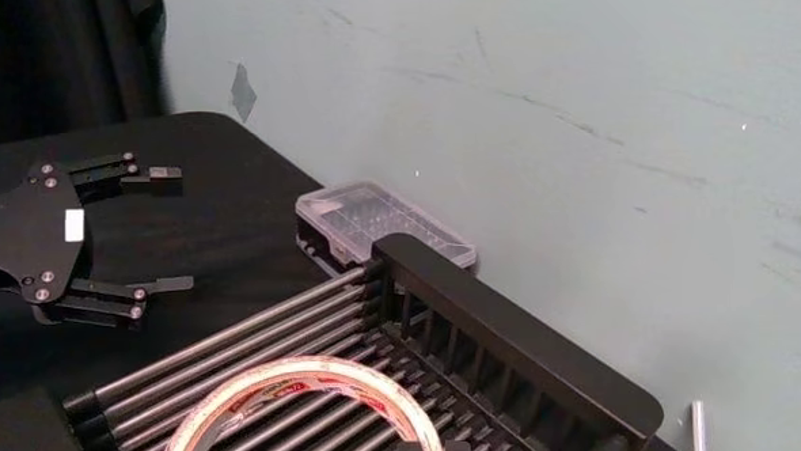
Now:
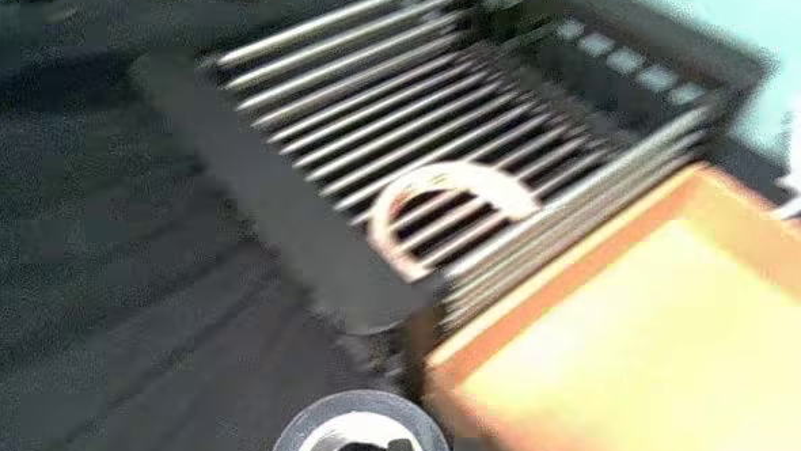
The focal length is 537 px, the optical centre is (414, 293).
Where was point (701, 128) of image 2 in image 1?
out of view
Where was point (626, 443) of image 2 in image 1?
out of view
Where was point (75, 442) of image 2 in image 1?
out of view
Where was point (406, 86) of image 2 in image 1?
hidden
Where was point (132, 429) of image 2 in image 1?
out of view
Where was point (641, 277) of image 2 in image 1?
out of view
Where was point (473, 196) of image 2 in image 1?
out of view
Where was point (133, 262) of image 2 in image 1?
out of view
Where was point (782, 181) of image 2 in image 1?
out of view
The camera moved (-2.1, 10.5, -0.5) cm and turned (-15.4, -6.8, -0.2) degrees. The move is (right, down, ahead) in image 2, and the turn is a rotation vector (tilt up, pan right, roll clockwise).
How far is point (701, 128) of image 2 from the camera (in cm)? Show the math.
Match in image 1: out of view, so can't triangulate
Depth by eye ≈ 27.4 cm
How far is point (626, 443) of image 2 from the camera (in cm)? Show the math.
Match in image 1: out of view, so can't triangulate
Depth by eye ≈ 24.4 cm
